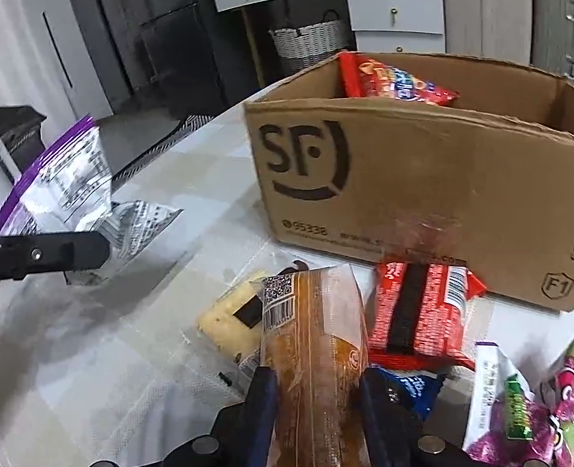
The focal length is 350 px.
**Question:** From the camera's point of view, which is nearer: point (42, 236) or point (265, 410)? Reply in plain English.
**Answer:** It looks like point (265, 410) is nearer.

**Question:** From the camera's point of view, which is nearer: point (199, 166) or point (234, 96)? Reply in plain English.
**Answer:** It looks like point (199, 166) is nearer.

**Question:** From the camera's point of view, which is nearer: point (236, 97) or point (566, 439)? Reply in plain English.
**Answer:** It looks like point (566, 439) is nearer.

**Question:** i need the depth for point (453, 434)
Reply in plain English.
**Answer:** I'd say 13.1cm.

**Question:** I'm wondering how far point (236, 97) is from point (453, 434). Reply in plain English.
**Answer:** Roughly 188.0cm in a straight line.

